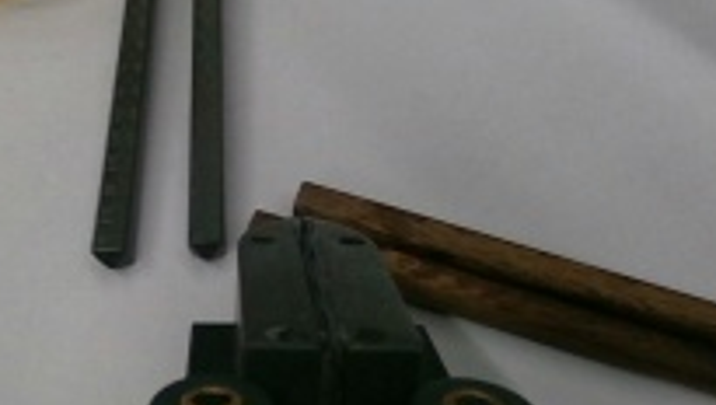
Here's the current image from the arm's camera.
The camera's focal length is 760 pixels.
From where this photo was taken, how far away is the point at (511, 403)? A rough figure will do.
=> I'd say 0.07 metres.
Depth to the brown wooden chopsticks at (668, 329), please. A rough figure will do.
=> Close to 0.12 metres.
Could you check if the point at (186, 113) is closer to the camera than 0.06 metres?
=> No
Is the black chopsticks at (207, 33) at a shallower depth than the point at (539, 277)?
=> No
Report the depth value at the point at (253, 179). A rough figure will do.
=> Close to 0.13 metres.
